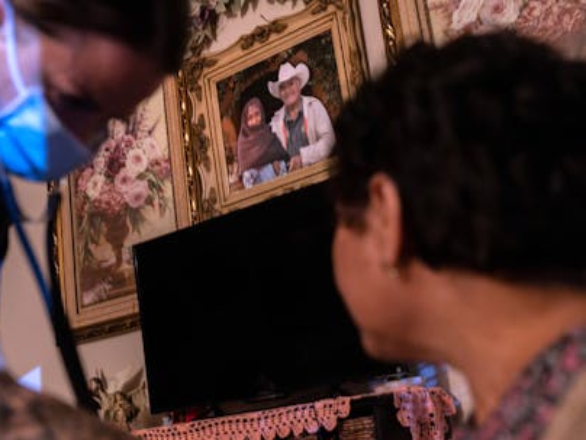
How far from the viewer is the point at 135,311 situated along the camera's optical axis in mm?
3221

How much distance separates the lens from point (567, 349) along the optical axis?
641mm

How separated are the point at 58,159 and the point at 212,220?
1.77 m

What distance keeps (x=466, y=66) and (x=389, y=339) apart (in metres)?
0.27

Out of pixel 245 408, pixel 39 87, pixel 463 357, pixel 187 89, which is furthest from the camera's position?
pixel 187 89

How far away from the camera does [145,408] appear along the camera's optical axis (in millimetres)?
3077

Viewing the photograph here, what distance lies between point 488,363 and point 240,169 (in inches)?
91.9

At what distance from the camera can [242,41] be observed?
3.08 metres

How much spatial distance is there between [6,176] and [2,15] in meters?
0.19

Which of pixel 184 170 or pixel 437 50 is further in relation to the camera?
pixel 184 170

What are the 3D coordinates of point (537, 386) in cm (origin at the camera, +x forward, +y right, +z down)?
(63, 18, 12)

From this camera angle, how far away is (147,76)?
0.96 meters

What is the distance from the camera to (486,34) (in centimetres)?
82

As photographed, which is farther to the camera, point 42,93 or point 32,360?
point 32,360

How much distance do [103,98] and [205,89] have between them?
228cm

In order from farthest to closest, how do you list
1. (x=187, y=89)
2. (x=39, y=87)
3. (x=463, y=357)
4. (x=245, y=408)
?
(x=187, y=89) → (x=245, y=408) → (x=39, y=87) → (x=463, y=357)

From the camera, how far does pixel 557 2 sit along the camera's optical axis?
93.3 inches

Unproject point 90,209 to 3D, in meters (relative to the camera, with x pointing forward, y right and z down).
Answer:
(3.52, -0.85, -0.04)

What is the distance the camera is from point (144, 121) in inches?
133

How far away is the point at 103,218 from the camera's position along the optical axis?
3.46m

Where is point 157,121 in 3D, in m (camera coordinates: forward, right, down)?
(3.34, -0.54, -0.40)

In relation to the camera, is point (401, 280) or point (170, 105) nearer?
point (401, 280)

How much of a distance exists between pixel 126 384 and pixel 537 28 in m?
1.88
